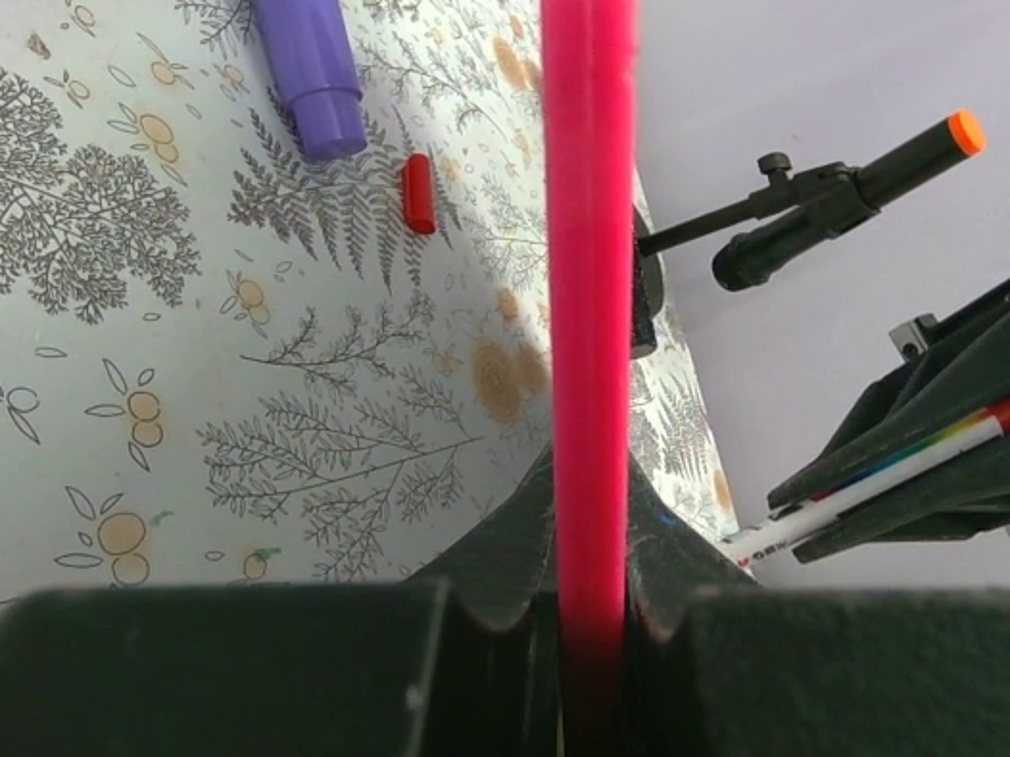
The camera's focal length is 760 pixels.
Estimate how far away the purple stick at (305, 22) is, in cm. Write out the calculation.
True size ≈ 3.1 cm
Edge pixels: (263, 34), (341, 13)
Size in pixels = sqrt((341 - 263)^2 + (34 - 13)^2) = 81 px
Distance from the camera = focal length * true size / size in pixels = 760 * 3.1 / 81 = 29.1 cm
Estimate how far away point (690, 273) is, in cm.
78.9
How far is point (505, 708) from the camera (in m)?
0.061
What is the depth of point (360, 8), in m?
0.378
